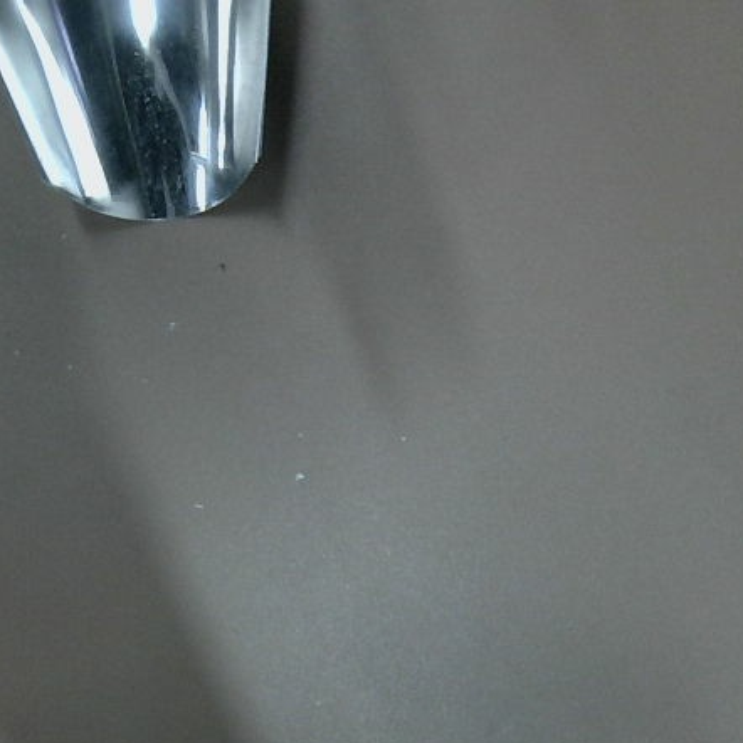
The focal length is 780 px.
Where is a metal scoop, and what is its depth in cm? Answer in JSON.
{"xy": [138, 93], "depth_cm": 24.5}
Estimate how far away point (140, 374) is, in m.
0.278
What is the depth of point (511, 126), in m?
0.268
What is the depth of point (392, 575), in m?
0.289
